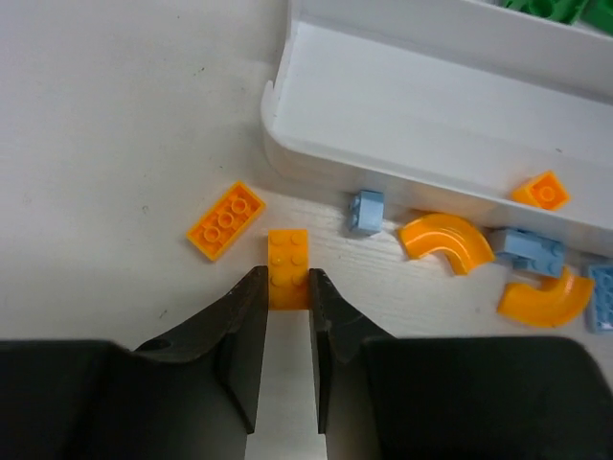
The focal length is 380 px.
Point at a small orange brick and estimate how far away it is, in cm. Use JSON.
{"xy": [288, 264], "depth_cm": 15.1}
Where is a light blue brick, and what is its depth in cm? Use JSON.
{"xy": [364, 212], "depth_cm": 15.4}
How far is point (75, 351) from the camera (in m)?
0.033
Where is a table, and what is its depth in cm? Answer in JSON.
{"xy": [116, 115], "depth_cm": 16.4}
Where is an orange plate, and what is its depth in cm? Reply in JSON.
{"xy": [227, 220], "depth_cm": 15.7}
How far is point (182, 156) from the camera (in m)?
0.165
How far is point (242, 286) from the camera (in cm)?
12.1
